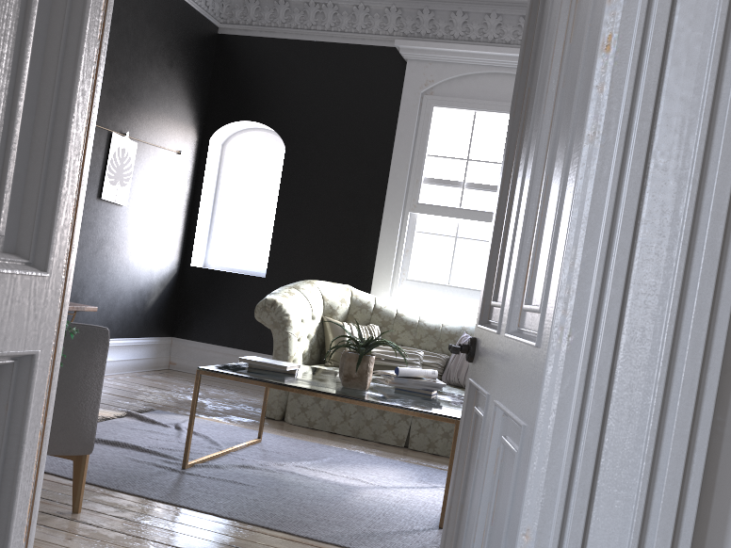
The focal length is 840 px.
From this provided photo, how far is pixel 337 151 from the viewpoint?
8.21 m

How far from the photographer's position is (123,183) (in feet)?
23.9

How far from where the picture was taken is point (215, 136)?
8.62m

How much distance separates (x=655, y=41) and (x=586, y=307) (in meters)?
0.27

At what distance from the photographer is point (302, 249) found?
8.25m

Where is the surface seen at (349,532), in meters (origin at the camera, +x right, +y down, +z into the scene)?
(-0.08, 1.19, 3.79)

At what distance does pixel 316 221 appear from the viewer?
8.23 m

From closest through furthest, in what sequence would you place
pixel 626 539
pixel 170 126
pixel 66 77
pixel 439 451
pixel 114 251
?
pixel 626 539 → pixel 66 77 → pixel 439 451 → pixel 114 251 → pixel 170 126

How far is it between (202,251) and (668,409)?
8201 millimetres

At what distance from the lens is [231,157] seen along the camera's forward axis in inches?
349

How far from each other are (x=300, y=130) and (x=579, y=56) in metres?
6.66

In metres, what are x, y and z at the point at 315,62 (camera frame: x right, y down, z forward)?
(-0.50, -2.08, 8.32)

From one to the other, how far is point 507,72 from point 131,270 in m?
3.88

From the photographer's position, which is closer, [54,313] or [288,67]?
[54,313]

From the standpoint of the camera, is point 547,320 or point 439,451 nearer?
point 547,320

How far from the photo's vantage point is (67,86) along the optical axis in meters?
1.72

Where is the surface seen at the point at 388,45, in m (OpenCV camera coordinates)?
(0.22, -2.19, 8.14)

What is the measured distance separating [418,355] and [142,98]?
332cm

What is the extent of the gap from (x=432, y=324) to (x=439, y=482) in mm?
2291

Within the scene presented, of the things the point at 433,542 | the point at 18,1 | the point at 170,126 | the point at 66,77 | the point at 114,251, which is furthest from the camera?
the point at 170,126

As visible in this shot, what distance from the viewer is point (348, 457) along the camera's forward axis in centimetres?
548

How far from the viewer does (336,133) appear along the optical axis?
8225mm

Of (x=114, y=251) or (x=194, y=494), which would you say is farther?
(x=114, y=251)
